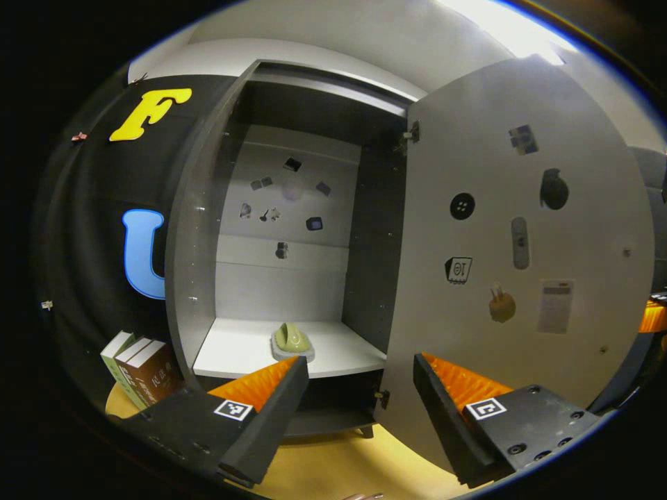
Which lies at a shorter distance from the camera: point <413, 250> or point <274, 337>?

Should be point <413, 250>.

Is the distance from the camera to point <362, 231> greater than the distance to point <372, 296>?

yes

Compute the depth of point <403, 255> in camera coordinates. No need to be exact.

35 cm or so.

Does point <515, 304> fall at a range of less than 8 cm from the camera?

no

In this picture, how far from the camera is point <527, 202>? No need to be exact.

Roughly 16 cm from the viewpoint.

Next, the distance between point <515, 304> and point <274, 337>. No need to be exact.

Around 41 cm.

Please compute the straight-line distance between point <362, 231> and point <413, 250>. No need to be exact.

It comes to 23 cm.

